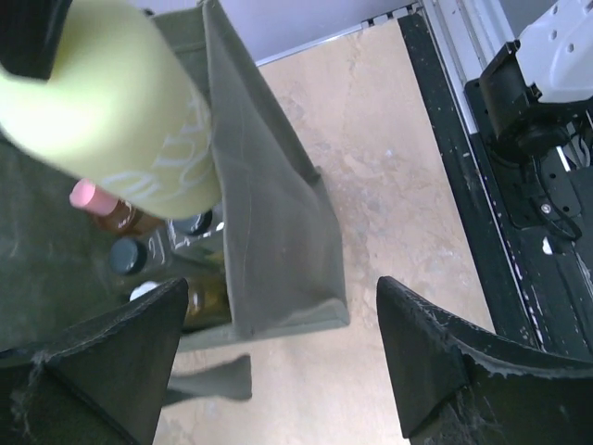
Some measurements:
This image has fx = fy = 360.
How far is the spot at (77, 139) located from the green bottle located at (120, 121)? 1.8 cm
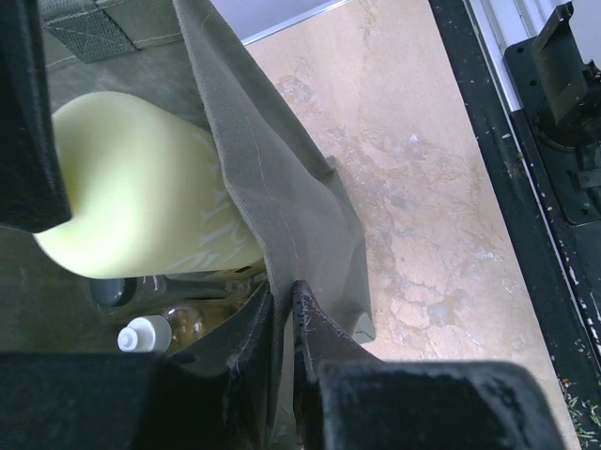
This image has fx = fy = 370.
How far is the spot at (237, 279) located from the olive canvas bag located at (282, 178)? 21.3 cm
